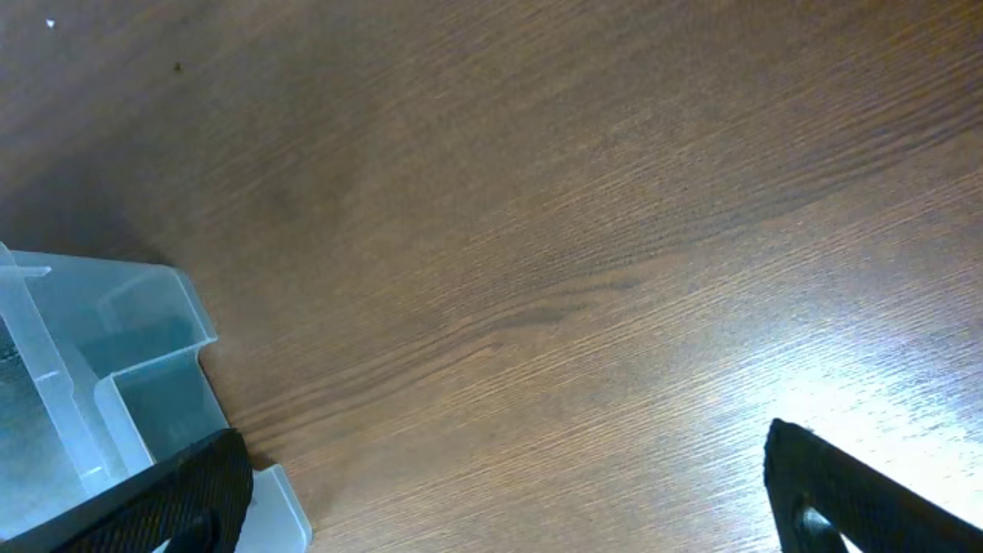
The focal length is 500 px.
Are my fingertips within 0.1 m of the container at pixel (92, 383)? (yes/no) no
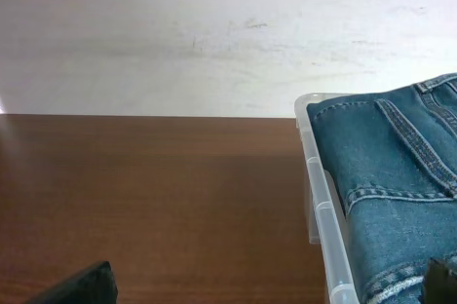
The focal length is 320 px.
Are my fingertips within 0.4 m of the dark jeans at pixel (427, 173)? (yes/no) yes
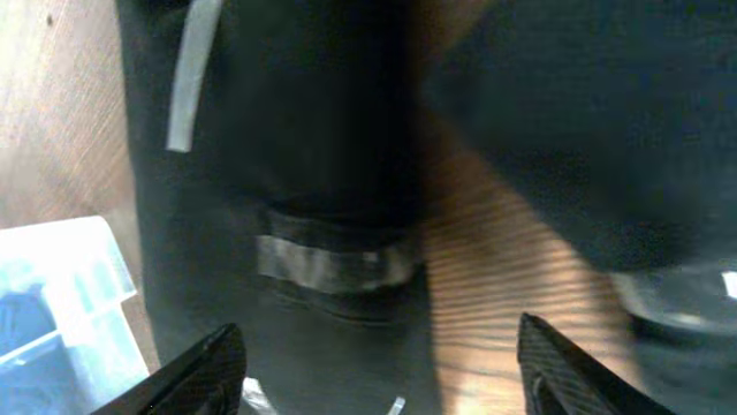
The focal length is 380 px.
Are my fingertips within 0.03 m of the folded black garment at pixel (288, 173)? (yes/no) no
